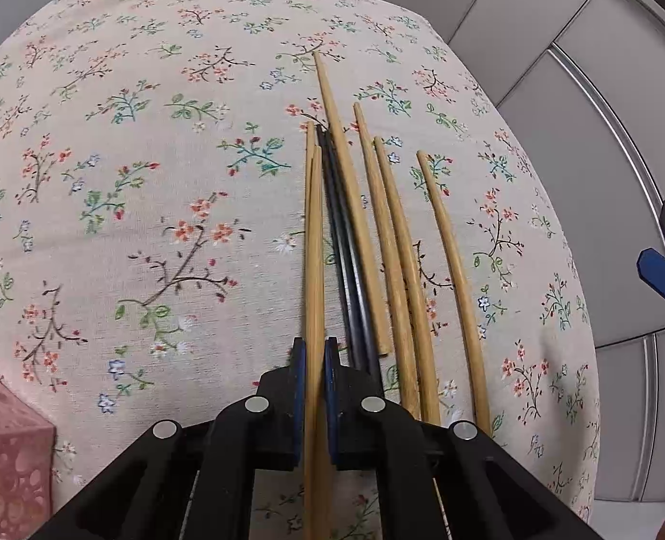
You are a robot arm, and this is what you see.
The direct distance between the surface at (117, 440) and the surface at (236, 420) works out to 0.084 meters.
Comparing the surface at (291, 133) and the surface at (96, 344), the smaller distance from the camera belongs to the surface at (96, 344).
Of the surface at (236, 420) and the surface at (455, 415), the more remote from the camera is the surface at (455, 415).
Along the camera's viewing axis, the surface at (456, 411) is 0.137 meters out.
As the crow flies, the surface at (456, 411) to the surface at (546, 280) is 0.134 meters.
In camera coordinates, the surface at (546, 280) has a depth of 0.190 meters.
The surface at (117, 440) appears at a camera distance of 0.090 meters.
